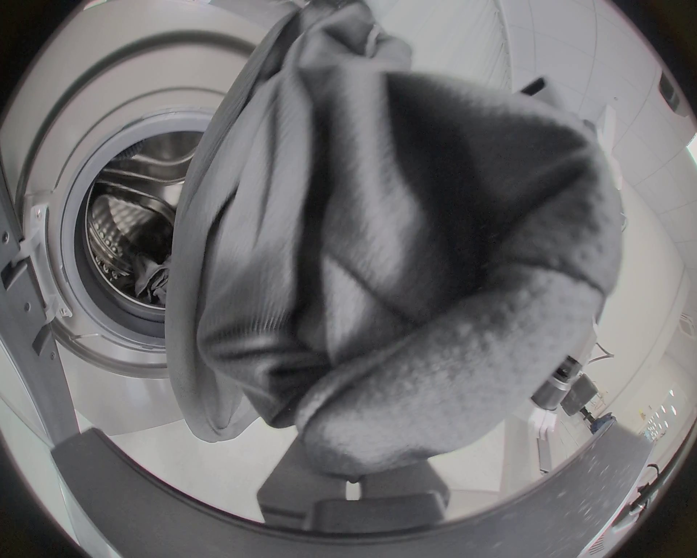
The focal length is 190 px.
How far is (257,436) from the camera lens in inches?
15.06
